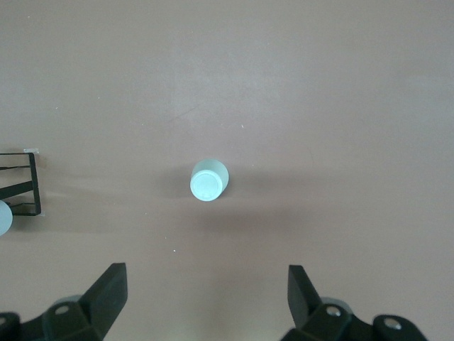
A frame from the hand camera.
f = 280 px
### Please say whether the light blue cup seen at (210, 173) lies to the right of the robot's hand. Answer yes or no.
no

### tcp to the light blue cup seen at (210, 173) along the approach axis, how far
0.312 m

